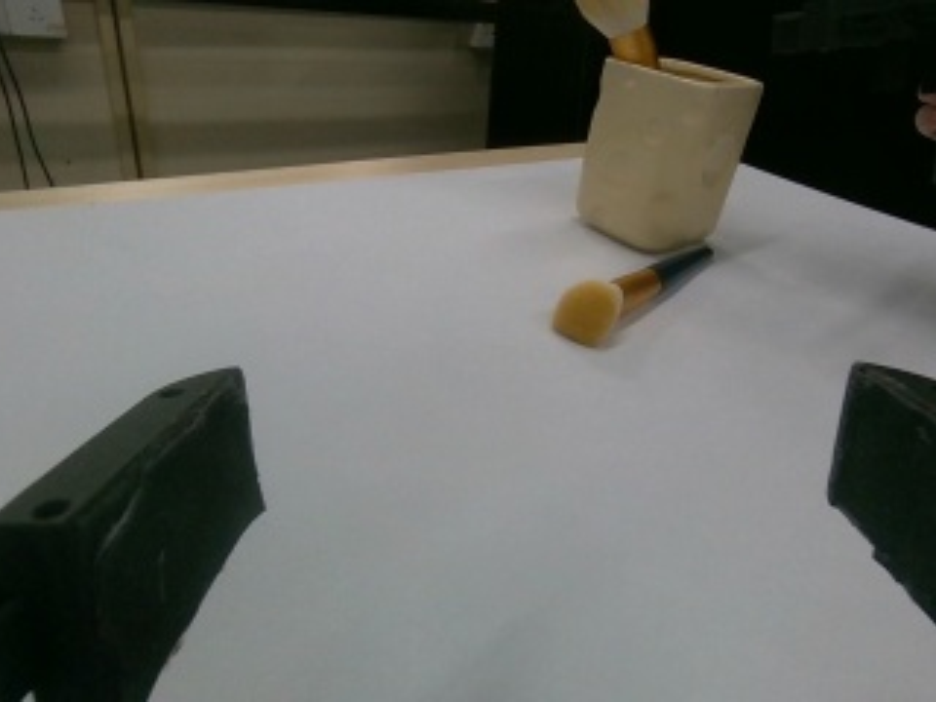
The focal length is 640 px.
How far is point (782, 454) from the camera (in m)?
0.256
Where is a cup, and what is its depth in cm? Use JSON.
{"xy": [674, 112], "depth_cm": 37.0}
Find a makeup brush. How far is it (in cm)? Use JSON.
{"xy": [598, 299], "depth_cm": 30.5}
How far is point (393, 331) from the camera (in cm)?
29.5
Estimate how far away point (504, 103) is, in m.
1.436
